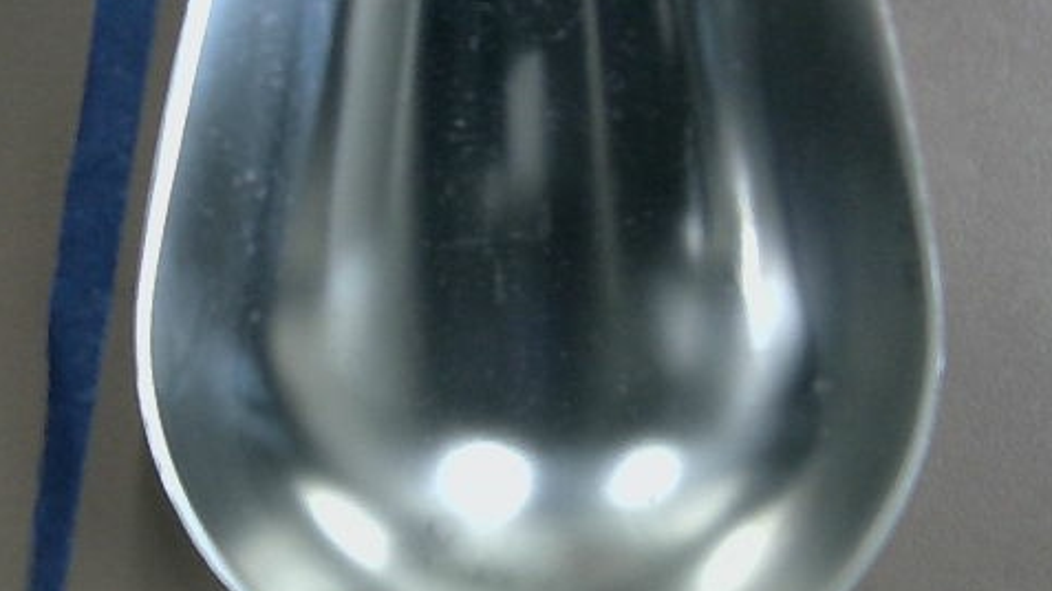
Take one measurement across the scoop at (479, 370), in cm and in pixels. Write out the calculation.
True size ≈ 12.8 cm
Edge pixels: (140, 370), (938, 370)
Size in the image = 938 − 140 = 798 px
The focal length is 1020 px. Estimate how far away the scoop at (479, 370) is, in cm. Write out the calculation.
Depth = focal length × true size / size in the image = 1020 × 12.8 / 798 = 16.4 cm
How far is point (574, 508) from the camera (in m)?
0.15
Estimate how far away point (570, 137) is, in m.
0.15
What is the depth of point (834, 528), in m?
0.15
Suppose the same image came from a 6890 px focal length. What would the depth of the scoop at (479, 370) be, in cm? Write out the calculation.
Depth = focal length × true size / size in the image = 6890 × 12.8 / 798 = 110.5 cm
